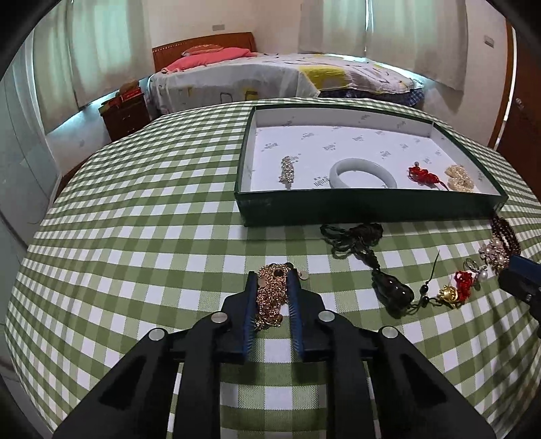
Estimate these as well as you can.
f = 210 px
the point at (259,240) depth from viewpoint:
15.3 cm
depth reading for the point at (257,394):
8.3 cm
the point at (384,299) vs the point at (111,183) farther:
The point at (111,183)
